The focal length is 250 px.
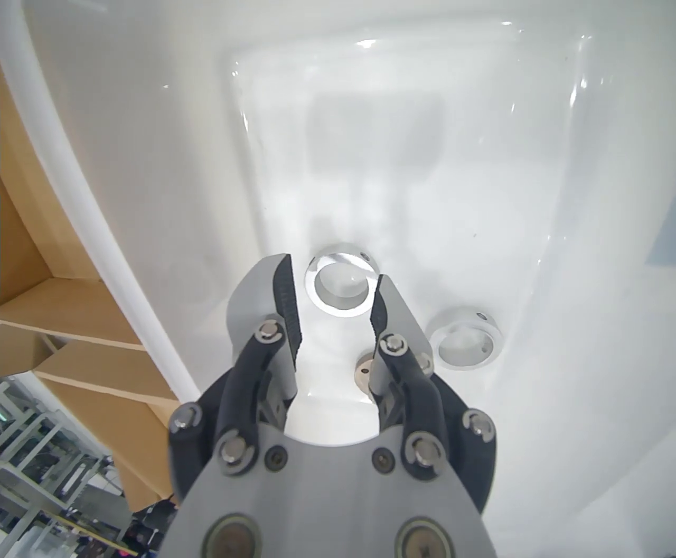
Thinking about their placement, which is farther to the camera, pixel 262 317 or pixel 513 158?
pixel 513 158

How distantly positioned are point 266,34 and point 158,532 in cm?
490.9

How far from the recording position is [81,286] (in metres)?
0.219

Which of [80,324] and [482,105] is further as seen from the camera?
[80,324]

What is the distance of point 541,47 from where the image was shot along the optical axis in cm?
9.9

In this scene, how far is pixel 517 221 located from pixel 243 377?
0.523ft

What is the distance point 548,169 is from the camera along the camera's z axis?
123 mm

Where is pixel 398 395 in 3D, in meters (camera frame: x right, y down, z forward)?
(0.021, 0.034, 0.075)

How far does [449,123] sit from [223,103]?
0.122 m

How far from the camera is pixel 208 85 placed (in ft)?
0.439

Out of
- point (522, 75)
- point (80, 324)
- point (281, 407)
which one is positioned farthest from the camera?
point (80, 324)

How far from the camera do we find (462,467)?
0.200 feet

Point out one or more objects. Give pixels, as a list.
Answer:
- clear tray (238, 131)
- silver collar ring (339, 286)

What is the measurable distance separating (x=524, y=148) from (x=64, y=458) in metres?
5.198

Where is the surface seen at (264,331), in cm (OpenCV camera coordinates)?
(-2.3, 1.7, 9.0)

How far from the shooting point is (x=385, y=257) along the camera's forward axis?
166mm

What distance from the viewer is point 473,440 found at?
0.065 metres

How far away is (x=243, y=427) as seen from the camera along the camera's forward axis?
6.4 centimetres
